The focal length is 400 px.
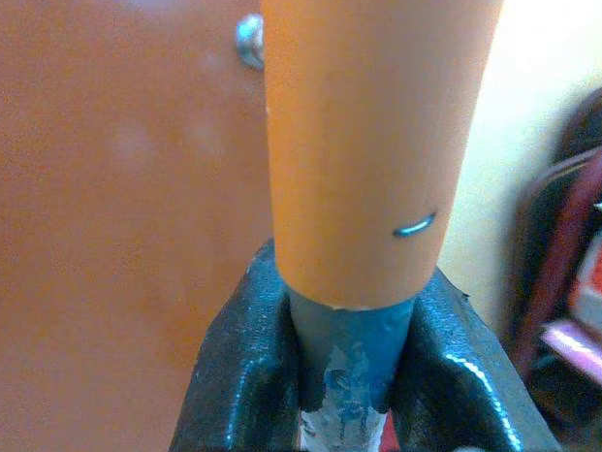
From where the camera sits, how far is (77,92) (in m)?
0.404

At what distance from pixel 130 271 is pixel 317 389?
0.503 meters

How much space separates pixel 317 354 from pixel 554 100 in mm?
946

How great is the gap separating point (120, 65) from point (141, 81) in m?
0.024

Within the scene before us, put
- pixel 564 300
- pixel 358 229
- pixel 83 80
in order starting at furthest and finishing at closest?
pixel 564 300, pixel 83 80, pixel 358 229

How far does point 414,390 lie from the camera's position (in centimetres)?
6.8

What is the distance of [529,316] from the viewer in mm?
816

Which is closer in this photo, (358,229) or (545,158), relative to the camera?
(358,229)

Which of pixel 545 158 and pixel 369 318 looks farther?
pixel 545 158

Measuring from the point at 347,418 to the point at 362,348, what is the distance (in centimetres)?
2.1

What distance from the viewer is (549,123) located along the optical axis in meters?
0.825

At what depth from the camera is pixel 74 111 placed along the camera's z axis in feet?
1.347

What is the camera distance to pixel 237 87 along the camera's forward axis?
1.536 feet

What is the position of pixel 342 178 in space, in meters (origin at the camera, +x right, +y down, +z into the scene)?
(0.006, -0.006, 0.053)

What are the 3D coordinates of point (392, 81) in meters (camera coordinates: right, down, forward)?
(0.011, -0.017, 0.047)

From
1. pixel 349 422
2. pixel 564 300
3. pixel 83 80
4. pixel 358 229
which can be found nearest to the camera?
pixel 358 229

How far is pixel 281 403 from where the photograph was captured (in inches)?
2.47

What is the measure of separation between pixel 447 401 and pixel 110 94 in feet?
1.491

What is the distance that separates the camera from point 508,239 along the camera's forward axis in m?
0.906

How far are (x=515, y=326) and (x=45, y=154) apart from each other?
925 millimetres

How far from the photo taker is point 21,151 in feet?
1.336

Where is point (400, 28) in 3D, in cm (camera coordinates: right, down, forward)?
(1.1, -2.2, 4.4)

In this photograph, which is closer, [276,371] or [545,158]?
[276,371]
